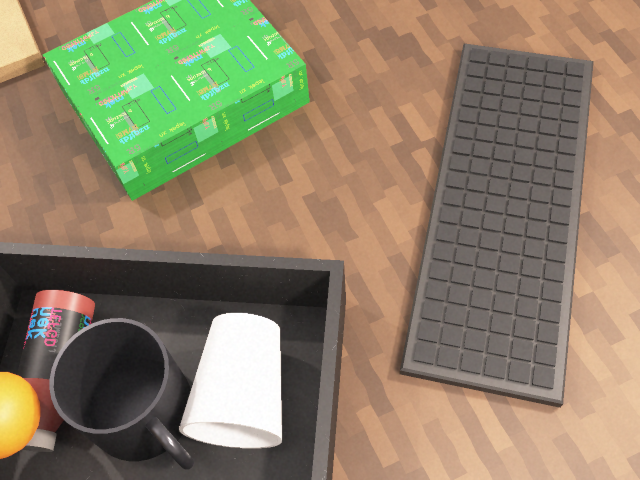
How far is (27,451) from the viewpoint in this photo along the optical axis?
0.610 m

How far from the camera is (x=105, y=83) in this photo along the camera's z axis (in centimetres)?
71.8

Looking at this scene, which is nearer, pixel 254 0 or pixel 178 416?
pixel 178 416

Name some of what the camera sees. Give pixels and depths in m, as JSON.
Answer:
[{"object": "keyboard", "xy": [504, 228], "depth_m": 0.671}, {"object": "mug", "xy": [121, 389], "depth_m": 0.627}]

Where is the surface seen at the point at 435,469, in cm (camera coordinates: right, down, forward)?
(9.0, 17.8, 58.9)

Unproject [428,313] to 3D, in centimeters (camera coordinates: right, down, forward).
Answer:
(9.1, 6.1, 63.3)

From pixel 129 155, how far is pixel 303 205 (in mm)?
164

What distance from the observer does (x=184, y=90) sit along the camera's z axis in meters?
0.709

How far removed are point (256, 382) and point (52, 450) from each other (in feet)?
0.575

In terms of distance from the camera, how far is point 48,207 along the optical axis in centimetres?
72.4

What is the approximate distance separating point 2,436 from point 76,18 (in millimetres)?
498

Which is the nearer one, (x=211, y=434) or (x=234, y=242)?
(x=211, y=434)

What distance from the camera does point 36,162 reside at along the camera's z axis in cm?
75.1

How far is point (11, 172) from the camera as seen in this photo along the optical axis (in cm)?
74.6

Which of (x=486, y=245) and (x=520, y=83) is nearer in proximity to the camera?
(x=486, y=245)

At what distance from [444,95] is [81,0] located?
42.4cm

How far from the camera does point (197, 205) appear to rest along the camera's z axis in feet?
2.351

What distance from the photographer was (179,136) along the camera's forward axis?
0.691 meters
